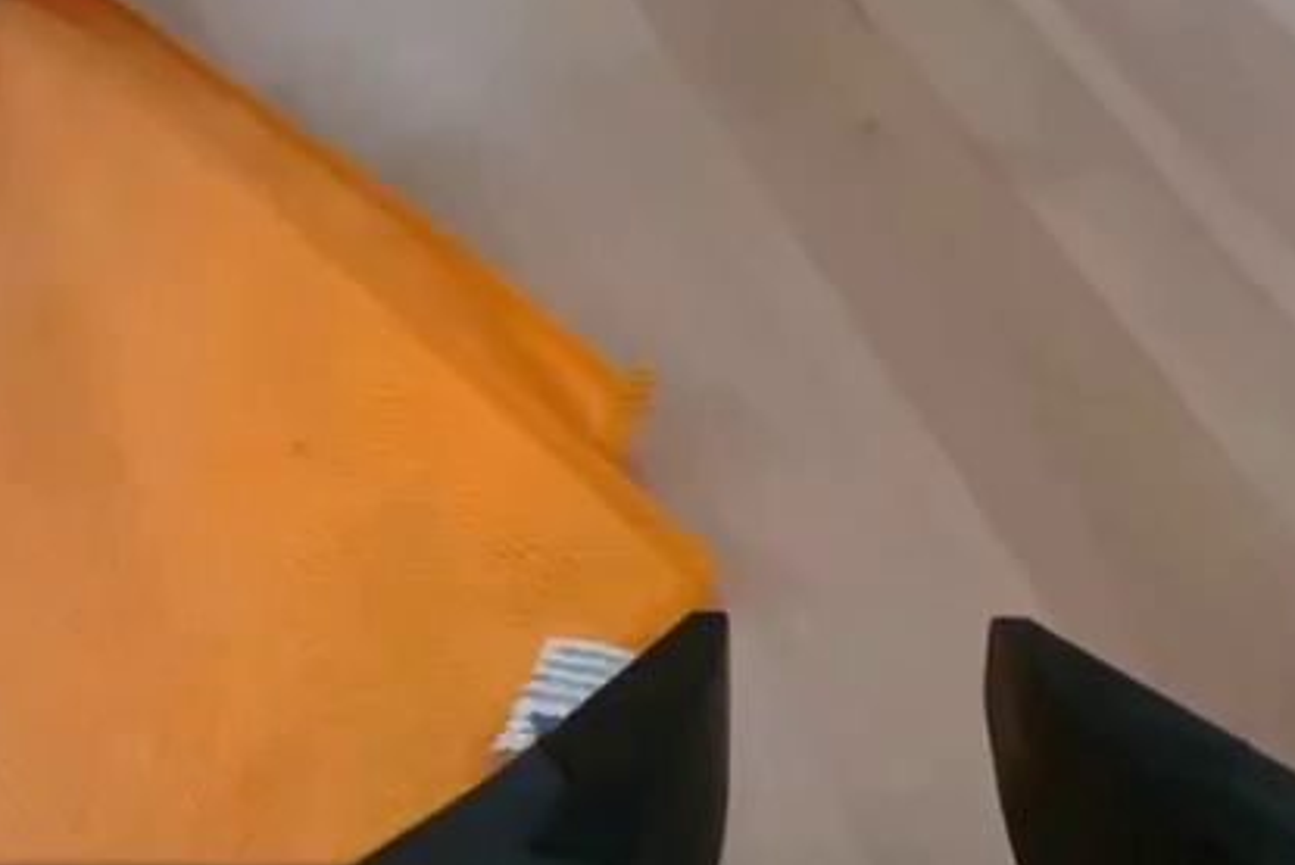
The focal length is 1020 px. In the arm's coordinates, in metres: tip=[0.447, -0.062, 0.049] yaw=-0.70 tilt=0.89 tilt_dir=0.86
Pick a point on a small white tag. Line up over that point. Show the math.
Small white tag: pixel (575, 654)
Spot straight below the gripper: (848, 808)
Gap right in the picture: about -0.045 m
Gap up in the picture: about 0.024 m
Picture right, in the arm's axes = (cos(yaw), sin(yaw)) = (cos(-0.70), sin(-0.70)) = (0.765, -0.644)
Picture up, in the arm's axes = (-sin(yaw), cos(yaw)) = (0.644, 0.765)
Move = gap right * picture right + gap up * picture up = -0.045 * (0.765, -0.644) + 0.024 * (0.644, 0.765) = (-0.019, 0.047) m
Goal = tip + move = (0.447, -0.062) + (-0.019, 0.047) = (0.428, -0.015) m
Distance to move = sqrt((-0.019)^2 + 0.047^2) = 0.051 m
Lined up before moving (within 0.02 m)? 0.051 >= 0.02, so no
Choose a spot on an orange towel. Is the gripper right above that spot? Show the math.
Orange towel: pixel (213, 507)
Spot straight below the gripper: (848, 808)
Gap right in the picture: about -0.113 m
Gap up in the picture: about 0.051 m
Picture right, in the arm's axes = (cos(yaw), sin(yaw)) = (cos(-0.70), sin(-0.70)) = (0.765, -0.644)
Picture up, in the arm's axes = (-sin(yaw), cos(yaw)) = (0.644, 0.765)
Move = gap right * picture right + gap up * picture up = -0.113 * (0.765, -0.644) + 0.051 * (0.644, 0.765) = (-0.054, 0.112) m
Goal = tip + move = (0.447, -0.062) + (-0.054, 0.112) = (0.393, 0.050) m
Distance to move = sqrt((-0.054)^2 + 0.112^2) = 0.124 m
Lined up (within 0.02 m)? 0.124 >= 0.02, so no
